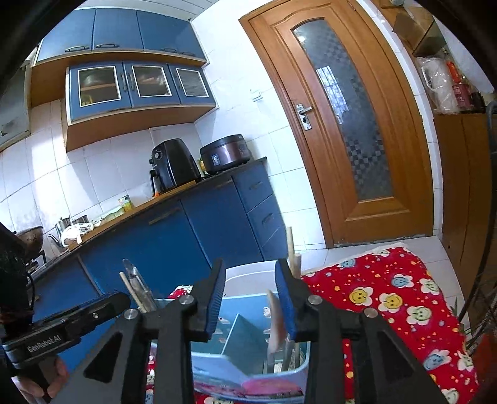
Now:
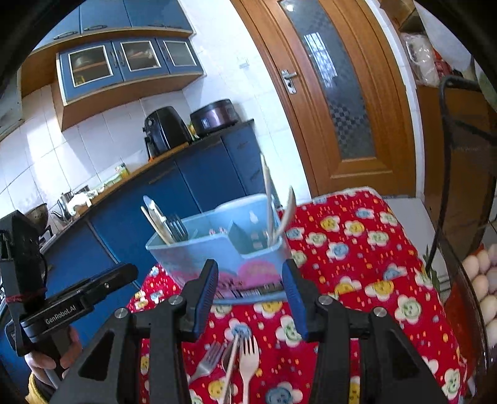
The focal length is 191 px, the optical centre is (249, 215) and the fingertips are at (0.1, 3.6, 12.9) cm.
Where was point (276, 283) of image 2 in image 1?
[294, 392]
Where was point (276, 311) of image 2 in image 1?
out of view
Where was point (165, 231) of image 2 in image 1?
[148, 304]
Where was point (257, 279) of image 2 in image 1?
[268, 390]
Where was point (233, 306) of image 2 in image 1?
[235, 401]
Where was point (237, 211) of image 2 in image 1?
[245, 301]
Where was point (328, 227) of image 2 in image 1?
[359, 301]
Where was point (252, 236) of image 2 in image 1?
[265, 331]
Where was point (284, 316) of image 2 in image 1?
out of view
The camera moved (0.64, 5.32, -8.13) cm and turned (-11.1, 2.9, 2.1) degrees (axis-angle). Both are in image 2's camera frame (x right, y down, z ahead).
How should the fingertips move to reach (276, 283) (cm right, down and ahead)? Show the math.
In image 1: (294, 392)
Lens distortion: too large to triangulate
Estimated depth ~ 23.2 cm
Right of the camera ~ 3.6 cm
Down from the camera ~ 8.6 cm
Offset = (right, down, depth) - fingertips = (3.6, 8.6, 23.2) - (0.1, 3.6, 12.9) = (3.5, 5.0, 10.3) cm
Would the fingertips close on that exact spot? no
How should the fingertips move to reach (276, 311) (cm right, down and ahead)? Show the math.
In image 1: out of view, so can't triangulate
Estimated depth ~ 22.4 cm
Right of the camera ~ 3.5 cm
Down from the camera ~ 12.5 cm
Offset = (right, down, depth) - fingertips = (3.5, 12.5, 22.4) - (0.1, 3.6, 12.9) = (3.4, 8.9, 9.5) cm
Would the fingertips close on that exact spot? no
